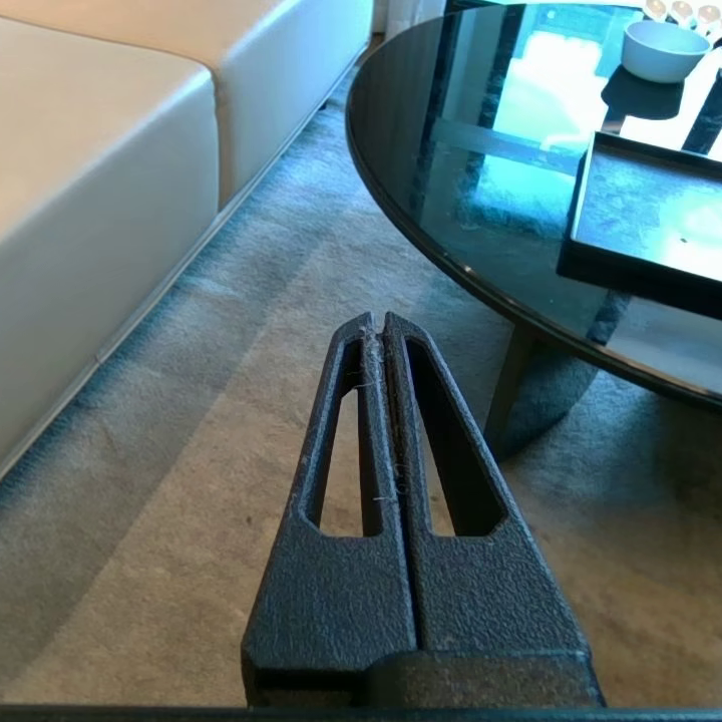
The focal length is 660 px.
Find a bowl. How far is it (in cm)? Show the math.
Location: (664, 48)
Edge pixels: (624, 43), (698, 61)
Span in the image = sqrt((698 - 624)^2 + (61 - 43)^2) = 76 px
Physical span: about 10.2 cm
Depth = focal length * physical span / span in the image = 660 * 10.2 / 76 = 88.6 cm
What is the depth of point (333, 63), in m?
1.499
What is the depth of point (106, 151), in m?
0.766
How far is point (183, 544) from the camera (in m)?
0.881
